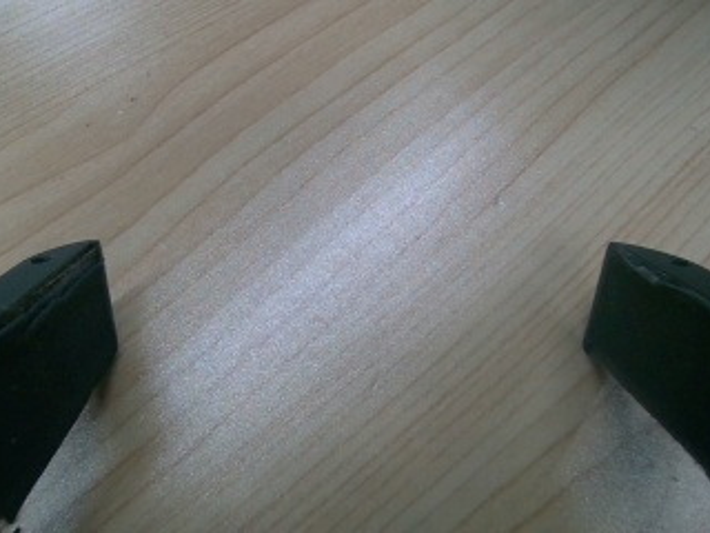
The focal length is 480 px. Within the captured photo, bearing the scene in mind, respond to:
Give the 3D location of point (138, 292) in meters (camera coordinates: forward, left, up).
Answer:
(0.096, 0.045, -0.005)

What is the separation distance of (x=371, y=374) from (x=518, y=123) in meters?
0.072

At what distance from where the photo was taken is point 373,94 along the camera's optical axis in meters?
0.121

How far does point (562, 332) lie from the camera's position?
10.1 cm

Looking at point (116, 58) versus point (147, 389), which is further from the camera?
point (116, 58)

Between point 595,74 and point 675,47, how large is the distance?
26 mm

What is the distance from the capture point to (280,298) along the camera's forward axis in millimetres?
98

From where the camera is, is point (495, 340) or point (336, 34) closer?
point (495, 340)

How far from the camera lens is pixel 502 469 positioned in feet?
0.294

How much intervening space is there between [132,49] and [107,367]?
0.273 ft

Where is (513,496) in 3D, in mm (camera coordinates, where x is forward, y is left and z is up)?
(88, -28, -41)

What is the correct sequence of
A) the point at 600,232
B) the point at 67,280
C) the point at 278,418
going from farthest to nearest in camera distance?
the point at 600,232 → the point at 278,418 → the point at 67,280

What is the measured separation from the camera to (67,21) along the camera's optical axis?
122 mm

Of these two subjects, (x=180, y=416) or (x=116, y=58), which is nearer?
(x=180, y=416)

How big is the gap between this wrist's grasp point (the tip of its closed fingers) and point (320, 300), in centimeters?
1.7

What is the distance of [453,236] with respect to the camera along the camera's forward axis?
107 millimetres

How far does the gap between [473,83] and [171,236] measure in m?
0.084

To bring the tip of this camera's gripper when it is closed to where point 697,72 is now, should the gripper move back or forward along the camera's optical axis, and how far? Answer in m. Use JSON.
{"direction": "forward", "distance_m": 0.021}

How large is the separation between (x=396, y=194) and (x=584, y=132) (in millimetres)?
51

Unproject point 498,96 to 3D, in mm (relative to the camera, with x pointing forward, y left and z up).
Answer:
(124, -36, 43)

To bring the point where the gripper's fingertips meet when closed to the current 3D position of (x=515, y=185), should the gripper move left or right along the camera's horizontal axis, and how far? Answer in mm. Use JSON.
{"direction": "right", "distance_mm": 35}

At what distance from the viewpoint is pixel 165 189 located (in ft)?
0.346

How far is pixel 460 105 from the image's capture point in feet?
0.400

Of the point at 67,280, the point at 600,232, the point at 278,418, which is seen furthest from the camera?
the point at 600,232

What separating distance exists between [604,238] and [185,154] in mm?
97

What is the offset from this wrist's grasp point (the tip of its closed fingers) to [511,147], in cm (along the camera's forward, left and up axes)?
(0.6, -3.6, 3.0)

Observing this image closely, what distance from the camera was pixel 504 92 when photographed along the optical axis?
125 millimetres
